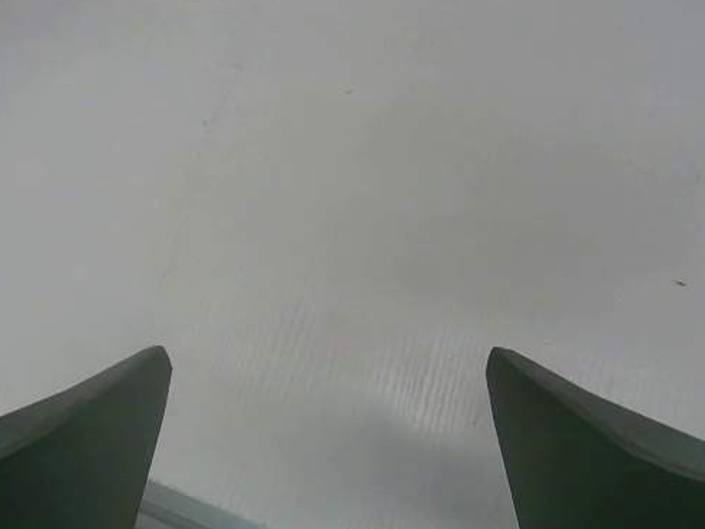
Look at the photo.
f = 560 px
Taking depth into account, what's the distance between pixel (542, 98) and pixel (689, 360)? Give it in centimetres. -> About 15.9 centimetres apart.
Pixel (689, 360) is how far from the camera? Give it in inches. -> Maybe 10.6 inches.
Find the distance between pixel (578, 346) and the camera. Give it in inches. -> Roughly 11.2 inches.
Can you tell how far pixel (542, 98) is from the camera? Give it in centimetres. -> Its depth is about 32.3 centimetres.
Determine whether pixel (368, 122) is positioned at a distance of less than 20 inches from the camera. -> Yes.
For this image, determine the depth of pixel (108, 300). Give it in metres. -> The camera is 0.357 metres from pixel (108, 300).
